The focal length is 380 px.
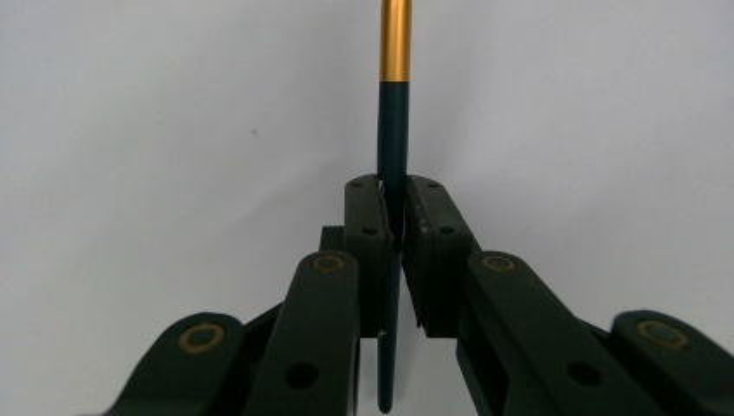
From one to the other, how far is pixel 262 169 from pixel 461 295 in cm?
8.4

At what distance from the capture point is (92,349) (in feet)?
0.472

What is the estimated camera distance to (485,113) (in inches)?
5.02

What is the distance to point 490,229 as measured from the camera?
0.131 m

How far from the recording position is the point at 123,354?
143 millimetres

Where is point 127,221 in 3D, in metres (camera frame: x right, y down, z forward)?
(-0.089, 0.005, 0.138)

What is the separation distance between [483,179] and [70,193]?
0.495 feet

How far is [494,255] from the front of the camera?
0.256ft

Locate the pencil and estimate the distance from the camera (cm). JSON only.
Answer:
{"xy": [393, 130], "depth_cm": 9.8}

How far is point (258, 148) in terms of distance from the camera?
0.133 metres

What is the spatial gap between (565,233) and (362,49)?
9.4 centimetres

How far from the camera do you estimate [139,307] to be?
0.141 metres

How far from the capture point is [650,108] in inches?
4.89

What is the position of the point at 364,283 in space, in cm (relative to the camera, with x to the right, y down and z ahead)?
(-0.1, 1.6, 8.1)

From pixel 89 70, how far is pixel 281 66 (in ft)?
0.230
